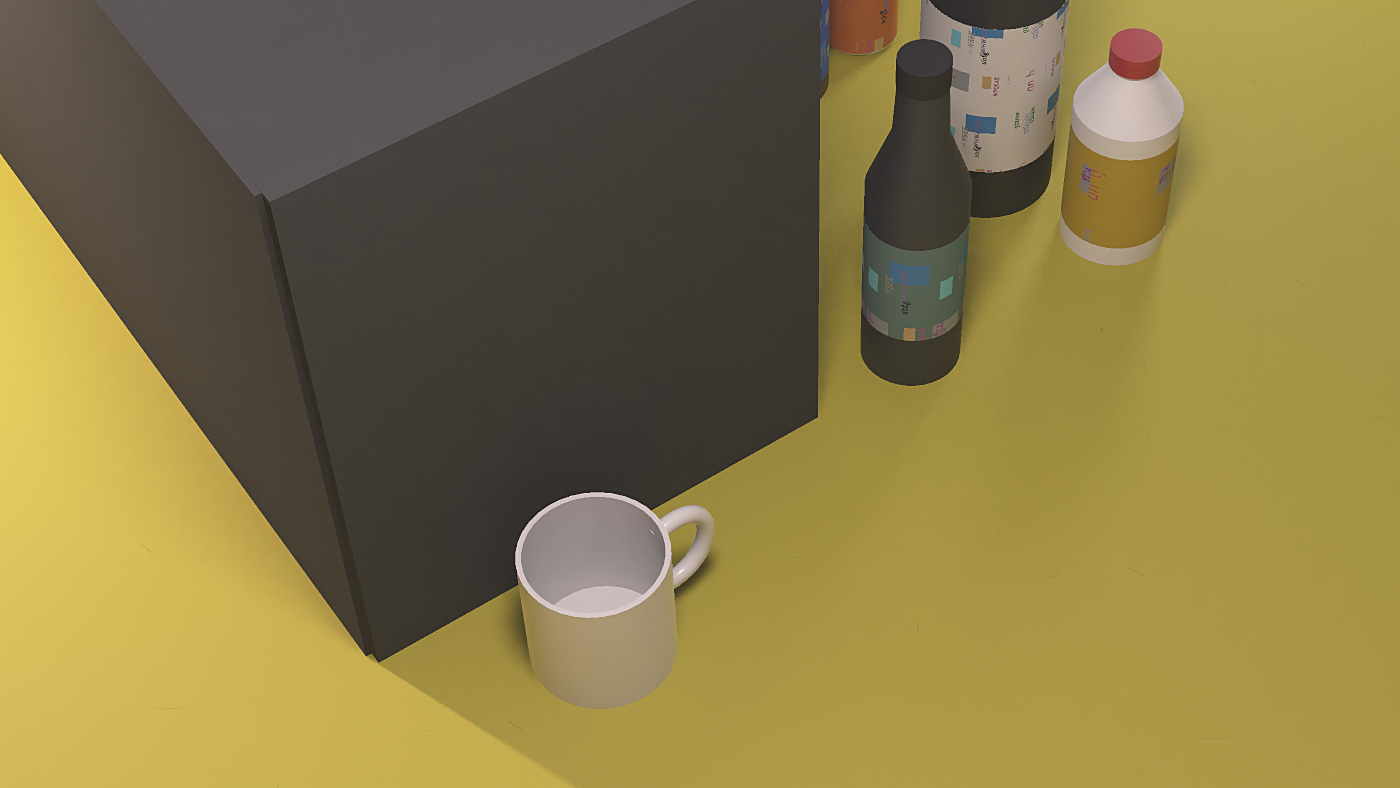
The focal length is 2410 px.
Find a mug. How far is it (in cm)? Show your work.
Location: (603, 574)
Edge pixels: (591, 708), (621, 496)
Apparent span = √((621 − 591)² + (708 − 496)²) = 214 px
Physical span ≈ 11.4 cm
Distance = focal length × physical span / apparent span = 2410 × 11.4 / 214 = 128.4 cm
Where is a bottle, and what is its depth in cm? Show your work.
Location: (1121, 154)
Edge pixels: (1069, 139), (1176, 154)
Apparent span = √((1176 − 1069)² + (154 − 139)²) = 108 px
Physical span ≈ 6.4 cm
Distance = focal length × physical span / apparent span = 2410 × 6.4 / 108 = 142.8 cm
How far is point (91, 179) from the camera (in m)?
1.356
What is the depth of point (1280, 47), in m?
1.616
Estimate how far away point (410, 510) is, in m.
1.245
